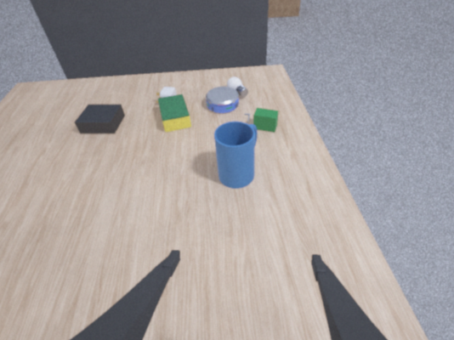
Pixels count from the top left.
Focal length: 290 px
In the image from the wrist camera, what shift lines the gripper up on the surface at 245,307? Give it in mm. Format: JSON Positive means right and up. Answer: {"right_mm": -14, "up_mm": -192}
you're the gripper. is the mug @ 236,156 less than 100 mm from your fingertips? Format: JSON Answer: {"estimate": false}
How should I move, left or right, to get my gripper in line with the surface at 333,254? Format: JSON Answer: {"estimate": "right"}
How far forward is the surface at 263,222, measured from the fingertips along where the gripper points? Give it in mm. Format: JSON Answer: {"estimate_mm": 302}
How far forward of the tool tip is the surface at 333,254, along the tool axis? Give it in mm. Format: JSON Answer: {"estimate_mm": 256}
